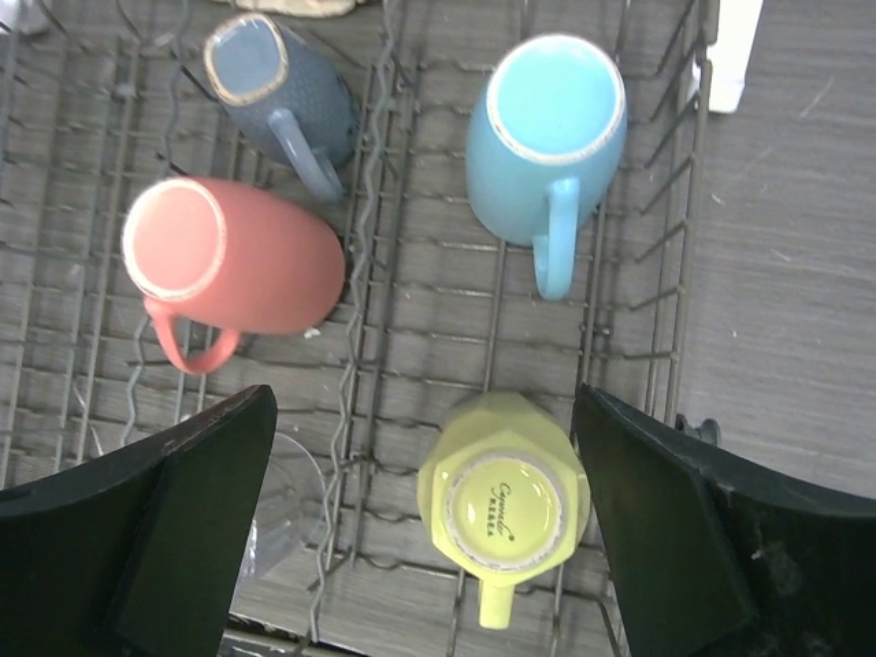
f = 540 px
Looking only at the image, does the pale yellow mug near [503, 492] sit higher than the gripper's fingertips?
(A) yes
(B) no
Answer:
B
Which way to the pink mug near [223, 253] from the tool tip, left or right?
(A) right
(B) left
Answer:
B
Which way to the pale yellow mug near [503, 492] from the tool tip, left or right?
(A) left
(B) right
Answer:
B
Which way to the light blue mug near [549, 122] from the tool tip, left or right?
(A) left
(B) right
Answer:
B
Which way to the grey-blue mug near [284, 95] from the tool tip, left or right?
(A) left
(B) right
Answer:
A
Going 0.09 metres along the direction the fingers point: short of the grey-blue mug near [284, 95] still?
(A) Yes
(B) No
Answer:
A
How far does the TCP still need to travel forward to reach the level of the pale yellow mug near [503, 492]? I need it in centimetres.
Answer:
0.6 centimetres
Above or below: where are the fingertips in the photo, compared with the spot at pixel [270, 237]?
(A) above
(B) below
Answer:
B
